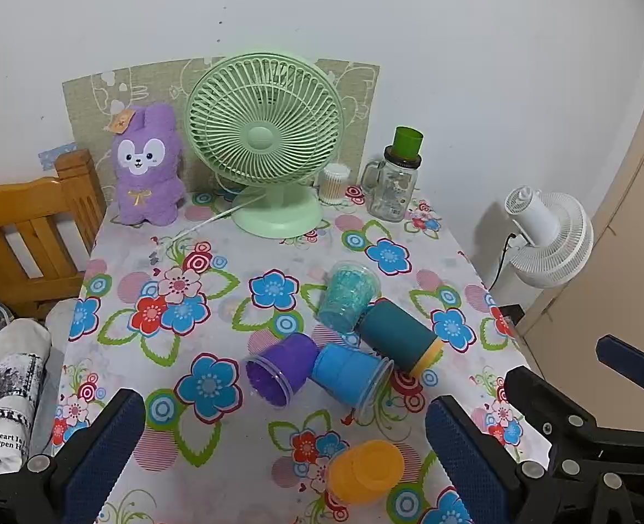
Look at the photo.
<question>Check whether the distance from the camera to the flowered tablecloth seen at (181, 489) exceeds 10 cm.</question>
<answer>Yes</answer>
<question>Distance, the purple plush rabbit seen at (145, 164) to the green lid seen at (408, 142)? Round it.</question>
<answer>Around 46 cm, point to point.</answer>
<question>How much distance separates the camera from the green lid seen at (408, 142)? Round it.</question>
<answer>Approximately 57 cm.</answer>
